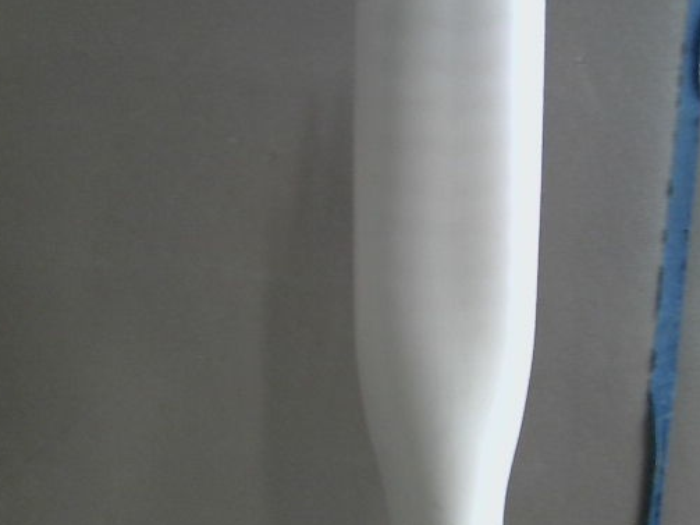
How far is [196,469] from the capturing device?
0.256 meters

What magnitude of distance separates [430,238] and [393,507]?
1.98 inches

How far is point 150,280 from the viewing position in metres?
0.258

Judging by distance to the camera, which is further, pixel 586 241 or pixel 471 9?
pixel 586 241

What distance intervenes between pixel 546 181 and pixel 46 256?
0.654 ft

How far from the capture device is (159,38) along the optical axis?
259 mm

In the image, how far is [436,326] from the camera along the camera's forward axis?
0.378 feet

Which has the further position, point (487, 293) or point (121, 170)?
point (121, 170)

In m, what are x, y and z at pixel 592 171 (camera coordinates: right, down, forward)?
(0.097, -0.036, 0.253)

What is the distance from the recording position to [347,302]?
0.838 feet

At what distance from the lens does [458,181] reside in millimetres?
117

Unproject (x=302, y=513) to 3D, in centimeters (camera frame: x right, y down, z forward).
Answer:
(-1.9, 9.9, 25.5)

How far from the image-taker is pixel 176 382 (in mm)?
257

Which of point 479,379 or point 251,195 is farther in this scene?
point 251,195

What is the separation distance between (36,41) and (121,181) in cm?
6.5

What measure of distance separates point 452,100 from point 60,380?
0.679ft

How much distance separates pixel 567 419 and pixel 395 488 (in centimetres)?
15.6

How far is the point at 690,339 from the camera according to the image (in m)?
0.252

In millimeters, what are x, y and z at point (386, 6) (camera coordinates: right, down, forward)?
(7, -50, 126)

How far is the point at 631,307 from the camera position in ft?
0.827

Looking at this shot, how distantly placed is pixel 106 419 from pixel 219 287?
0.068 meters
